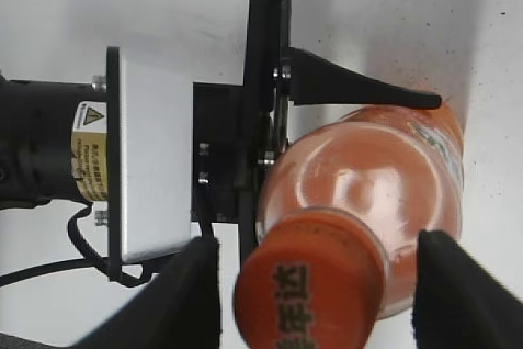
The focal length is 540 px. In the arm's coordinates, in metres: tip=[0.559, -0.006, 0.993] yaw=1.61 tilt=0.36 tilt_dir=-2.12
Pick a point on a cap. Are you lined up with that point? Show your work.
Cap: at (316, 294)
Spot straight below the gripper: (318, 273)
Offset right in the image ≈ 0.005 m
Offset up in the image ≈ 0.005 m, after correcting for the viewing angle (in raw pixels, the point is below the landing spot)
Image right, in the arm's axes = (cos(yaw), sin(yaw)) = (cos(1.61), sin(1.61)) = (-0.039, 0.999)
Image up, in the arm's axes = (-sin(yaw), cos(yaw)) = (-0.999, -0.039)
Move = offset right × image right + offset up × image up = 0.005 × (-0.039, 0.999) + 0.005 × (-0.999, -0.039) = (-0.005, 0.005) m
Target = tip + move = (0.559, -0.006) + (-0.005, 0.005) = (0.554, -0.001) m
Length of the move = √((-0.005)² + 0.005²) = 0.007 m
Lined up (within 0.02 m)? 0.007 < 0.02, so yes
